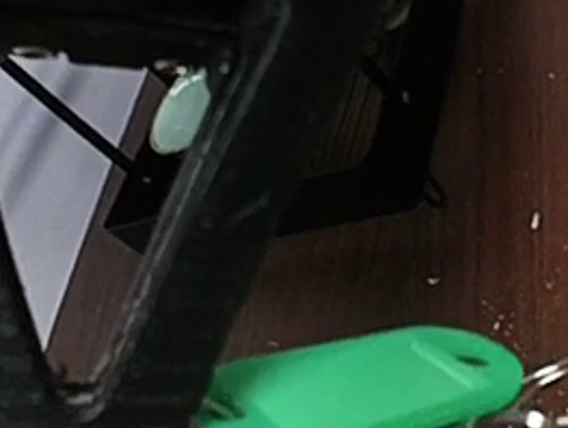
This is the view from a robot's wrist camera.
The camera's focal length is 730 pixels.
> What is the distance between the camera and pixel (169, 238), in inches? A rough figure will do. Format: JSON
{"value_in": 3}
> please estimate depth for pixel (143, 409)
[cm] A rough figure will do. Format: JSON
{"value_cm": 8}
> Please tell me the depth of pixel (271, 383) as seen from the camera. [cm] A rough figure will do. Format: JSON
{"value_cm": 10}
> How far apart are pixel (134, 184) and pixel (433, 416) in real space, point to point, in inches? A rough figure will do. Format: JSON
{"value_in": 21}
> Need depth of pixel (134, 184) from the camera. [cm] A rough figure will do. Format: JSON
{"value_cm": 60}
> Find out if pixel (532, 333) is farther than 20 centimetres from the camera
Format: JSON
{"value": true}
